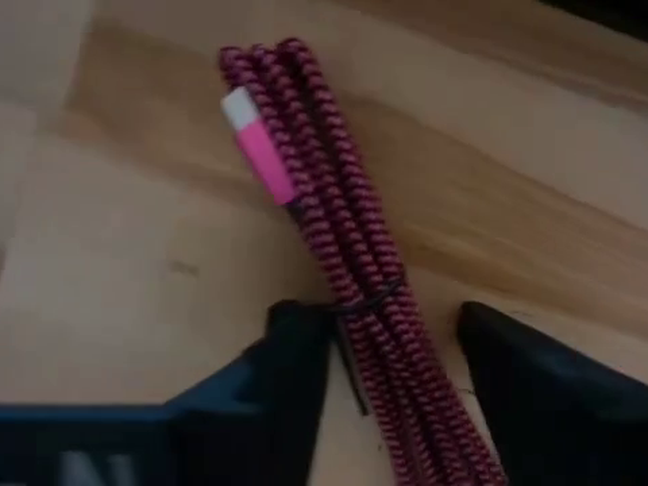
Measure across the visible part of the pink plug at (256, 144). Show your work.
Actual size ~ 2.3 cm
Endpoints: (229, 92), (286, 202)
Apparent size = sqrt((286 - 229)**2 + (202 - 92)**2) = 124 px
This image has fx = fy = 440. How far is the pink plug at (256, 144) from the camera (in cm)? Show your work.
Distance from the camera = focal length * actual size / apparent size = 440 * 2.3 / 124 = 8.2 cm
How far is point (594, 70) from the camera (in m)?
0.093
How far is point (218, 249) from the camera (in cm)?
9.5
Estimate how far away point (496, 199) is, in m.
0.097
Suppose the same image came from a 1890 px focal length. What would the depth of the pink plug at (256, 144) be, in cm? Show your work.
Distance from the camera = focal length * actual size / apparent size = 1890 * 2.3 / 124 = 35.1 cm
